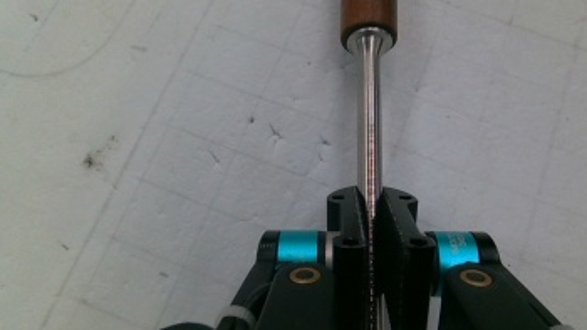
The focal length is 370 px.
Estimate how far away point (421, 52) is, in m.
0.126
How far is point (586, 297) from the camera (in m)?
0.110
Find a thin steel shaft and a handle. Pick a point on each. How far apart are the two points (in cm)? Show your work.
Thin steel shaft: pixel (369, 41), depth ≈ 9.9 cm
Handle: pixel (379, 19), depth ≈ 9.6 cm
Difference across the image ≈ 0.5 cm
Depth difference = 9.9 - 9.6 = 0.3 cm
Straight-line distance = √(difference across the image² + depth difference²) = √(0.5² + 0.3²) = 0.6 cm
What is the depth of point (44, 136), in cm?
11.7
